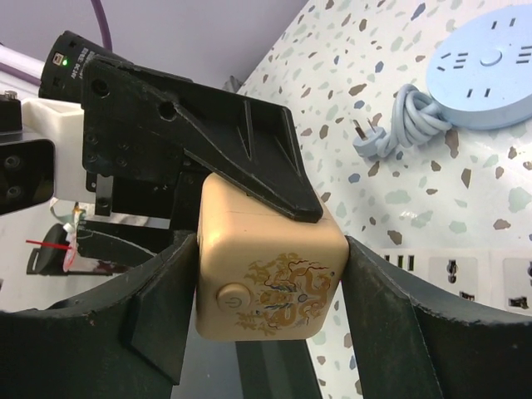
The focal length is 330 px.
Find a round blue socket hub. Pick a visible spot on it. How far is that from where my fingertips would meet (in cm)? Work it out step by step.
Where the fingertips would meet: at (269, 243), depth: about 14.9 cm
Round blue socket hub: at (479, 82), depth: about 26.1 cm
Ahead = object depth - fingertip depth = 26.1 - 14.9 = 11.2 cm
Right of the fingertips: about 16.9 cm
Down from the fingertips: about -11.6 cm
Distance = sqrt(ahead^2 + right^2 + down^2) = sqrt(11.2^2 + 16.9^2 + (-11.6)^2) = 23.4 cm
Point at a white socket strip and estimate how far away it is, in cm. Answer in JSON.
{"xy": [494, 278], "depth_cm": 21.8}
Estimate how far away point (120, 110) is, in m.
0.150
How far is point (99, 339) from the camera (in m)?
0.063
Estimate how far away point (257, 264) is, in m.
0.119
